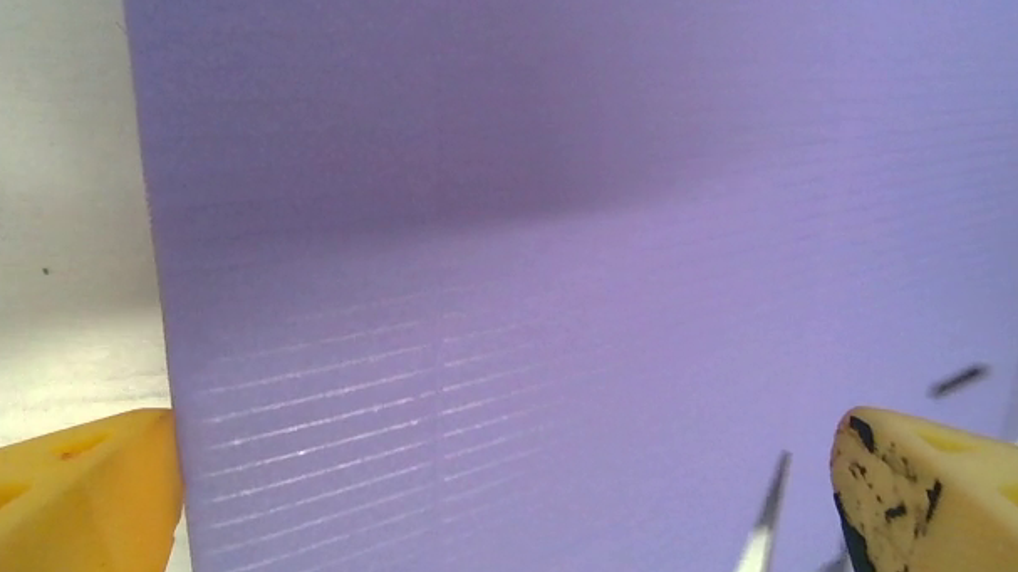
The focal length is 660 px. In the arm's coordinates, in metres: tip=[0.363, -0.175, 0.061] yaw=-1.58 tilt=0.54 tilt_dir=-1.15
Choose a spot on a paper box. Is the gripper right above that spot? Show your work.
Paper box: pixel (545, 170)
Spot straight below the gripper: (412, 326)
Gap right in the image ~ 0.031 m
Gap up in the image ~ 0.029 m
Image right, in the arm's axes = (cos(yaw), sin(yaw)) = (cos(-1.58), sin(-1.58)) = (-0.009, -1.000)
Image up, in the arm's axes = (-sin(yaw), cos(yaw)) = (1.000, -0.009)
Move = gap right * image right + gap up * image up = 0.031 * (-0.009, -1.000) + 0.029 * (1.000, -0.009) = (0.029, -0.031) m
New position = tip + move = (0.363, -0.175) + (0.029, -0.031) = (0.392, -0.206) m
Distance to move = sqrt(0.029**2 + (-0.031)**2) = 0.042 m
Lined up (within 0.02 m)? 0.042 >= 0.02, so no
